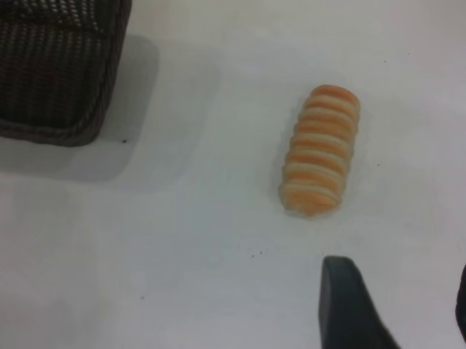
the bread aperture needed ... 6.2 centimetres
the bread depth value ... 42.9 centimetres
